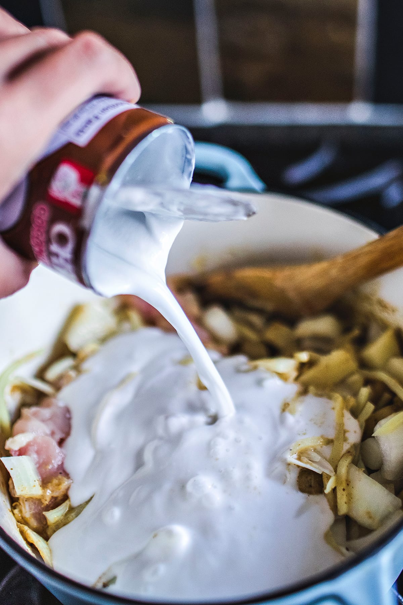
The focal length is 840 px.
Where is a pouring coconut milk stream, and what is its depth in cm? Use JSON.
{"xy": [154, 260], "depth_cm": 32.4}
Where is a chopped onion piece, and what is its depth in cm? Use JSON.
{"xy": [342, 483], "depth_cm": 31.5}
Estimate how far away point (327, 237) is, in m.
0.41
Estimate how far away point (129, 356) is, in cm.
39.2
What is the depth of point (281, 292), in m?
0.41
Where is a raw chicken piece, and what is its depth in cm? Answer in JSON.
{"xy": [45, 420], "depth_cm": 36.4}
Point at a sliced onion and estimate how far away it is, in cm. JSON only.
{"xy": [89, 324], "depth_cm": 41.0}
